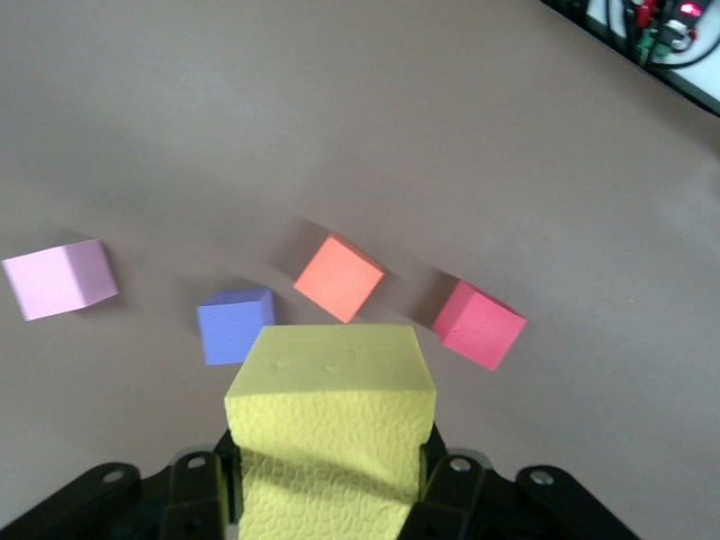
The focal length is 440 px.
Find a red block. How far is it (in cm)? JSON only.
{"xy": [474, 325], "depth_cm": 42.4}
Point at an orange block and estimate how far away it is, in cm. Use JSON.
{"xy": [341, 276], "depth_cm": 41.2}
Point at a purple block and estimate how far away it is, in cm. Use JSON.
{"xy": [63, 278], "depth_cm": 41.2}
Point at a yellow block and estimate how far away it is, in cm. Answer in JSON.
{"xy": [331, 404], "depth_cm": 12.1}
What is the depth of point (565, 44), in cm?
43.2
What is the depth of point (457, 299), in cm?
45.3
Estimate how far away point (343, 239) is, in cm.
46.5
